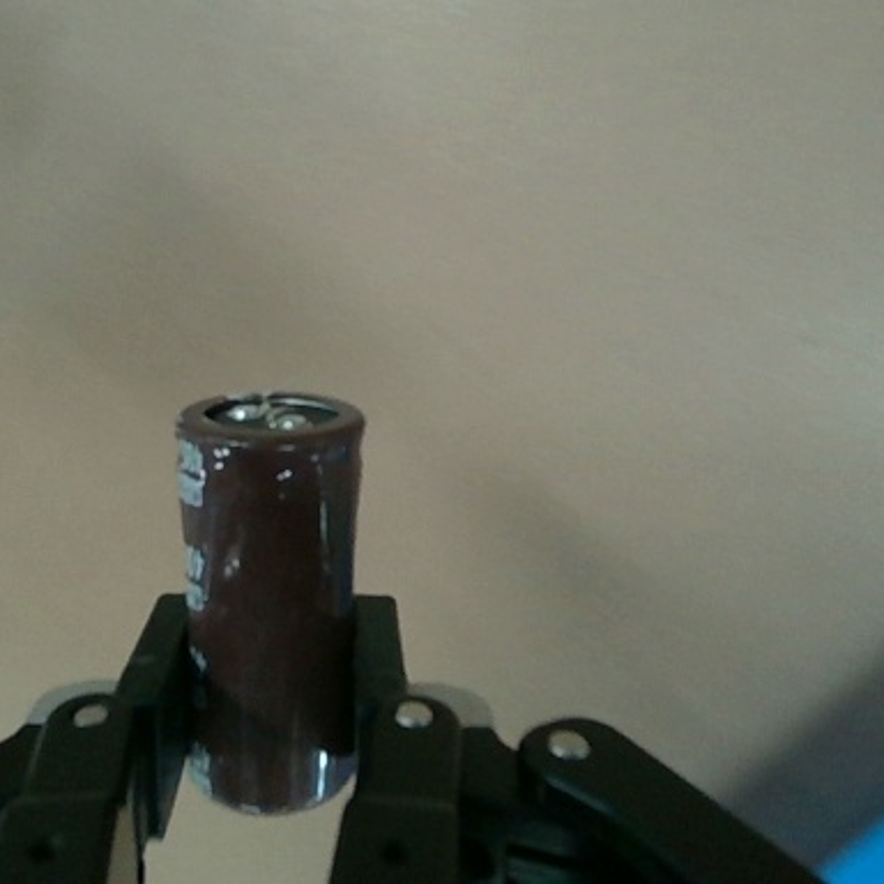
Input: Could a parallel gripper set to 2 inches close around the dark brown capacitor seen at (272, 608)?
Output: Yes
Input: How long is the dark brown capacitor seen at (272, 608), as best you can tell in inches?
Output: Approx. 2.6 inches
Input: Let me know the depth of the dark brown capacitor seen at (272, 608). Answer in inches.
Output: Approx. 5.2 inches
